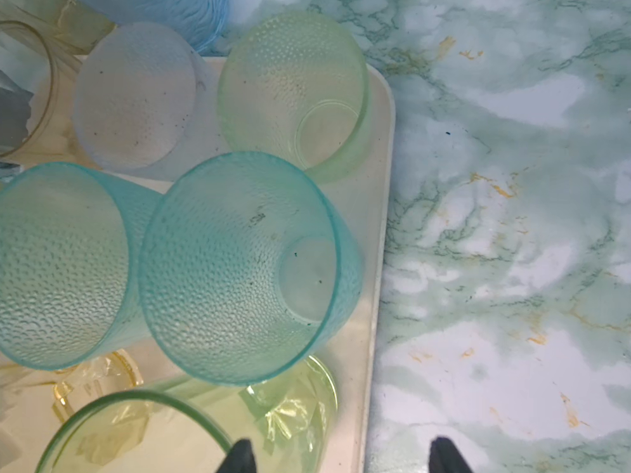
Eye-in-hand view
Which side of the cup is the midpoint between the cup and the teal tumbler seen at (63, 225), left or right? left
If the cup were exchanged with the teal tumbler, would the cup have to travel rightward in the camera's view? no
